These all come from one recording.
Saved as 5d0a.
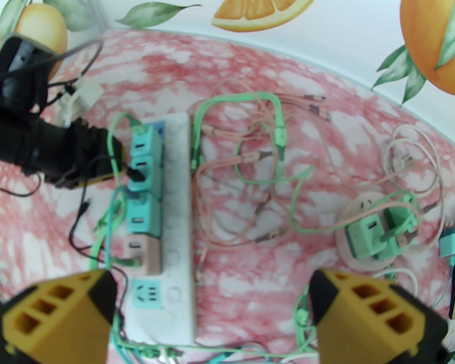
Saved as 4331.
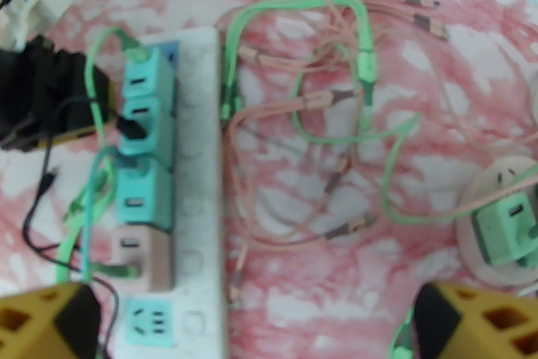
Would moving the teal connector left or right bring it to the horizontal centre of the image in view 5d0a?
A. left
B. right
B
